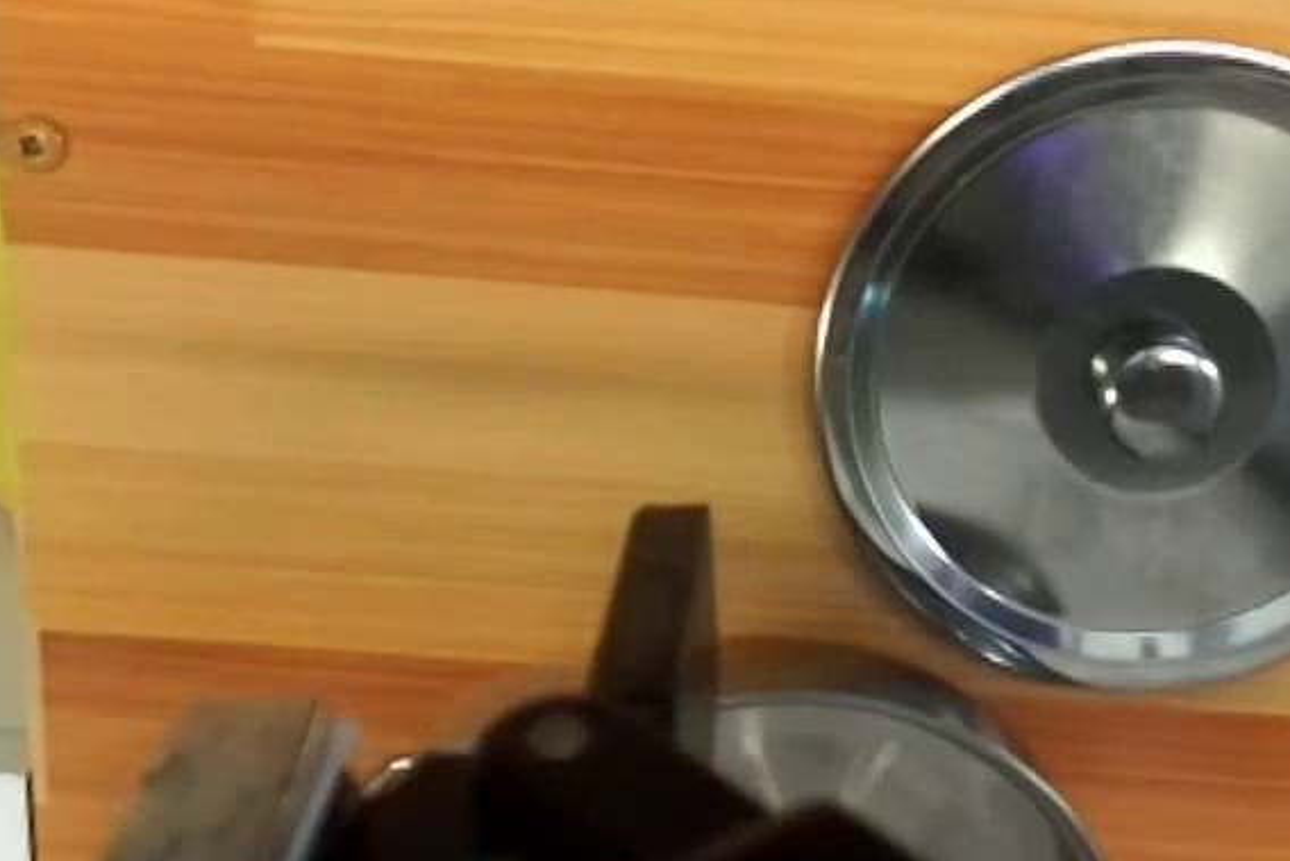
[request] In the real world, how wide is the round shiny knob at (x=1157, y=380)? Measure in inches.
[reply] 0.7 inches
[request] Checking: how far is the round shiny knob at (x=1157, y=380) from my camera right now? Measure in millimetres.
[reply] Roughly 243 millimetres from the viewpoint.
